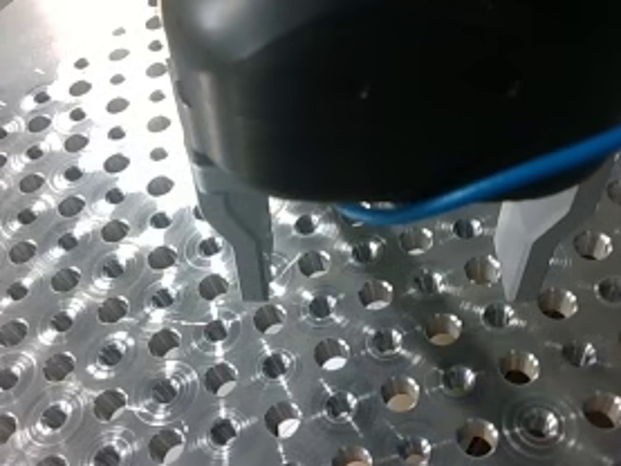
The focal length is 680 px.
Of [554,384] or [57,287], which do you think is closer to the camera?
[554,384]

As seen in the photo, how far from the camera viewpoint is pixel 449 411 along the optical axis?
0.504 ft

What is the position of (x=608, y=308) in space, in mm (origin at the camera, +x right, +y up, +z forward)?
(72, -18, 162)

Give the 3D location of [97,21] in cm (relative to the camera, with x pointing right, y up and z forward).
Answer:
(-8.3, 8.3, 27.6)

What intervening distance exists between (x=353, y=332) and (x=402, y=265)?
0.023m

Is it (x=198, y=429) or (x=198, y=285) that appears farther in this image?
(x=198, y=285)

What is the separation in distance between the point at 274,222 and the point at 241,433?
2.47 inches

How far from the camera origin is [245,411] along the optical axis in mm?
163

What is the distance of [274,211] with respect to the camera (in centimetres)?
19.9

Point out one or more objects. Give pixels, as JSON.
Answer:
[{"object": "blue cable", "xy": [570, 151]}]

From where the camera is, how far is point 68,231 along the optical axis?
210 mm

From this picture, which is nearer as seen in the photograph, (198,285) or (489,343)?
(489,343)

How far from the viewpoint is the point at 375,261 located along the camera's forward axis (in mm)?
183

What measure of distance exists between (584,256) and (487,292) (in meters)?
0.028

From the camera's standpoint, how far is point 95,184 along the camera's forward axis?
22.0cm

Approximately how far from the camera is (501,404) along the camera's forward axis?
0.152 metres

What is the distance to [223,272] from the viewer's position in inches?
7.48

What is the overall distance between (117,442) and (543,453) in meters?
0.099
